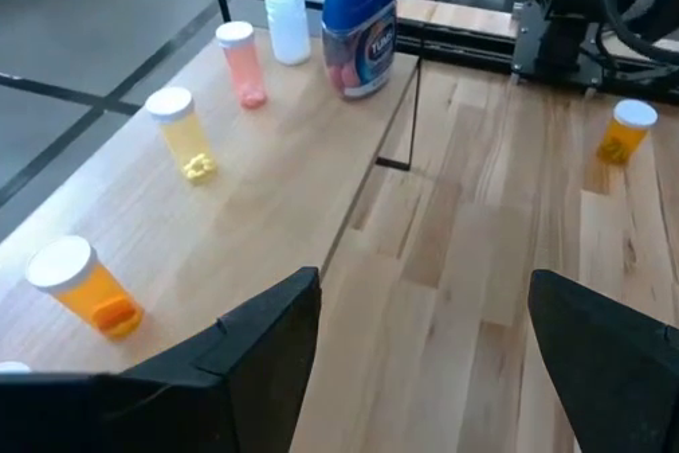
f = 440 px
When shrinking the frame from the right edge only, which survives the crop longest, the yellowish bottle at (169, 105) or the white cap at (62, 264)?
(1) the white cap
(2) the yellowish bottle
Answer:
1
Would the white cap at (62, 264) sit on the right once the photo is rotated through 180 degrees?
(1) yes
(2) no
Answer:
1
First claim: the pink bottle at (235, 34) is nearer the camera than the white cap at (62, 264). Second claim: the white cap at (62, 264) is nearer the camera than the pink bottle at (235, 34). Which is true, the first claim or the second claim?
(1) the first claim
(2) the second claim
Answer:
2
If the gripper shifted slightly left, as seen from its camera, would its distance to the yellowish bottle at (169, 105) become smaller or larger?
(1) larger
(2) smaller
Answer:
2
